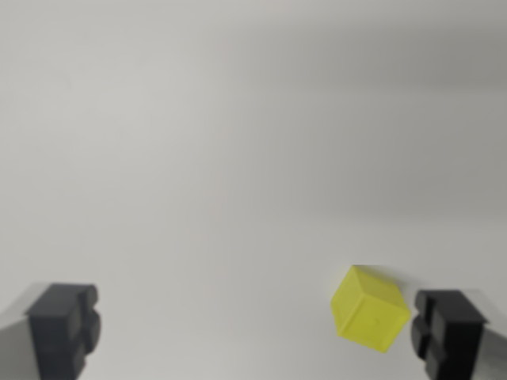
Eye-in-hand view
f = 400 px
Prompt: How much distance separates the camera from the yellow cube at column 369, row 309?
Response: Roughly 39.2 centimeters.

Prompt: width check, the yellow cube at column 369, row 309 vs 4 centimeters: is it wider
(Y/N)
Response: Y

